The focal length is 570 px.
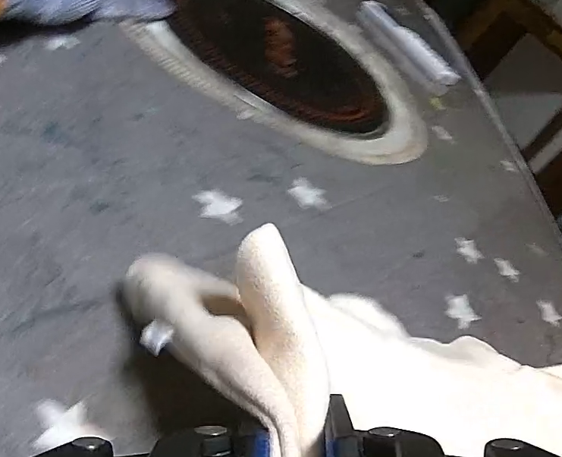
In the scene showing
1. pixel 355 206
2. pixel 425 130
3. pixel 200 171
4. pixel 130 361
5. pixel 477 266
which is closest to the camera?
pixel 130 361

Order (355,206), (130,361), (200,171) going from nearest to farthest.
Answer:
1. (130,361)
2. (200,171)
3. (355,206)

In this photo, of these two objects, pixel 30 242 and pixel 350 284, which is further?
pixel 350 284

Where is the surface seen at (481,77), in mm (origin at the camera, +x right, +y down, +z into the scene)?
(1191, -915, 3142)

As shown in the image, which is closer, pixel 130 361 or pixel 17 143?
pixel 130 361

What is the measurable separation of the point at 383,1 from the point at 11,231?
77.2 centimetres

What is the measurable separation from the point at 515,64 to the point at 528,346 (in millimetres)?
2965

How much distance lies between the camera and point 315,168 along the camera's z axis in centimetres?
36.3

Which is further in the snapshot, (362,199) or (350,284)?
(362,199)

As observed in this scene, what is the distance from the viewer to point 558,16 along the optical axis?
2540 mm

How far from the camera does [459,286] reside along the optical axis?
0.361 meters

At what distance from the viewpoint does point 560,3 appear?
8.437 feet

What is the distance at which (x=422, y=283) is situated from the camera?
0.339 m

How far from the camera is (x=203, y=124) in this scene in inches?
12.97

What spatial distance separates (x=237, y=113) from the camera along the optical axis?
14.16 inches

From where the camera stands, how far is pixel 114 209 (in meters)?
0.246

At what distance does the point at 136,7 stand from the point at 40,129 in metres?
0.173

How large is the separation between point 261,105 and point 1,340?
25.9 centimetres

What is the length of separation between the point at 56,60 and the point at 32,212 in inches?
4.81

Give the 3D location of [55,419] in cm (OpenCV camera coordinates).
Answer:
(-7.5, 6.2, 16.8)

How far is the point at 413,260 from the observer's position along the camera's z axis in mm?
354

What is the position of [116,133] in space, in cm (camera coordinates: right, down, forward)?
(-8.6, -5.0, 28.3)

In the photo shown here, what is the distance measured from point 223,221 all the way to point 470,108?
49.9cm
